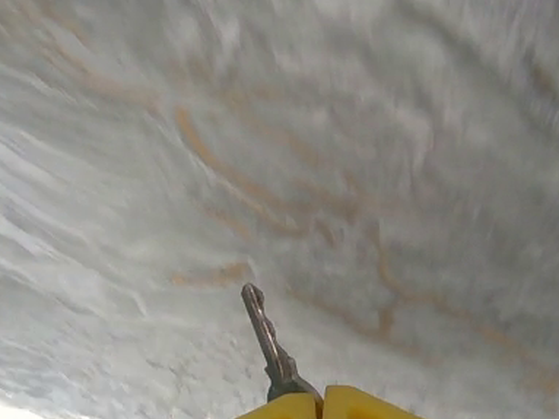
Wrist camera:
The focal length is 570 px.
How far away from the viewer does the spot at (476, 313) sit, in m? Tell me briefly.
About 0.164 m from the camera.

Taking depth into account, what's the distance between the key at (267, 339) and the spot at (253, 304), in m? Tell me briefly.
Best guess: 0.011 m.

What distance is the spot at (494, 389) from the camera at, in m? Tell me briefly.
Close to 0.163 m.

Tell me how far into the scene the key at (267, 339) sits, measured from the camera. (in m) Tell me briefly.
Maybe 0.167 m.

